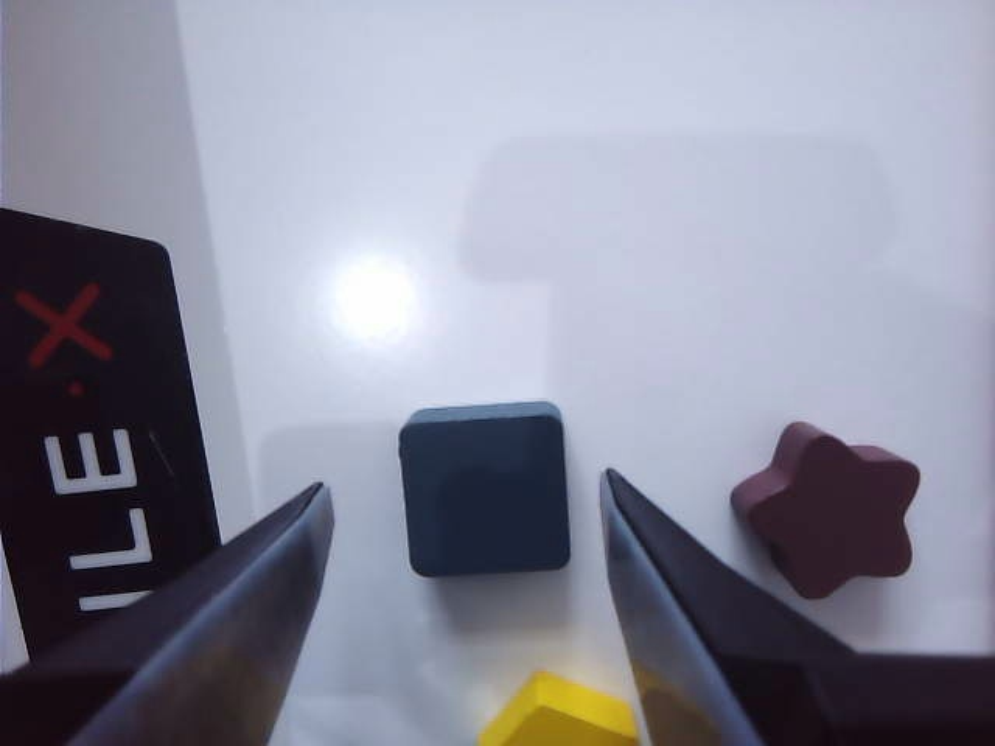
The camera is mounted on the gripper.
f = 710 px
Q1. What lateral offset do the fingertips have to make up to be aligned with the flat navy-grey cube?
A1. Measured left/right from the fingertips, the flat navy-grey cube sits 4 millimeters to the right.

